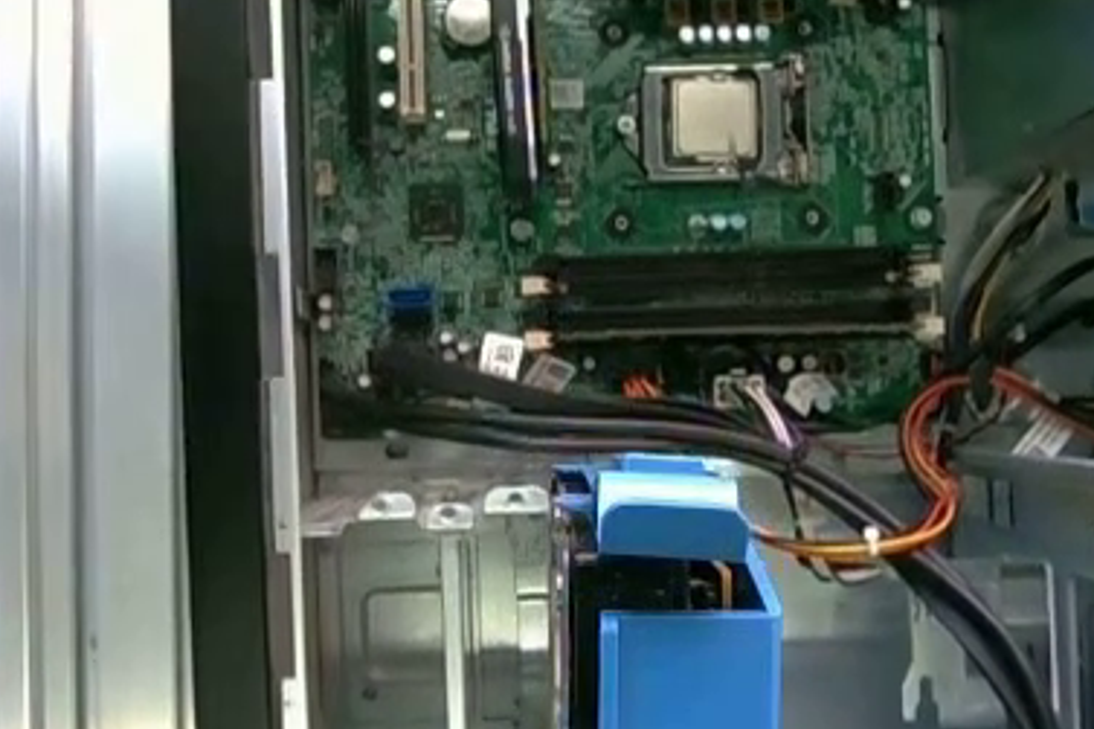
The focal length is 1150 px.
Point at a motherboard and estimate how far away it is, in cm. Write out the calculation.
Position in the image: (622, 135)
Opposite edges: (307, 114), (930, 91)
Apparent size = √((930 - 307)² + (114 - 91)²) = 623 px
Real size ≈ 24.4 cm
Depth = focal length · real size / apparent size = 1150 · 24.4 / 623 = 45.0 cm
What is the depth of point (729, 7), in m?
0.441
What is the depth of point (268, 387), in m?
0.289
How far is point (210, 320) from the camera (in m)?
0.284
